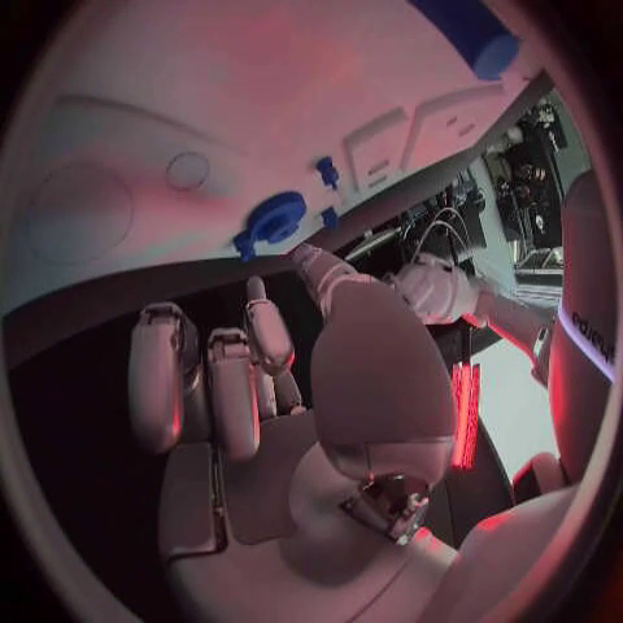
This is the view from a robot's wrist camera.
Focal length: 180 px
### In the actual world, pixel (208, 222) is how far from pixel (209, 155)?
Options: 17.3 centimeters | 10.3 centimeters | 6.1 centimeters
6.1 centimeters

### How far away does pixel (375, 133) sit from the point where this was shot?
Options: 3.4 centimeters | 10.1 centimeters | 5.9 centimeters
10.1 centimeters

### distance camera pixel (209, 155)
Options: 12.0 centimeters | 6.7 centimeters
6.7 centimeters

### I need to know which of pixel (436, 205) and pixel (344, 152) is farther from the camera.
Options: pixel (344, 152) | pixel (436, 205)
pixel (436, 205)

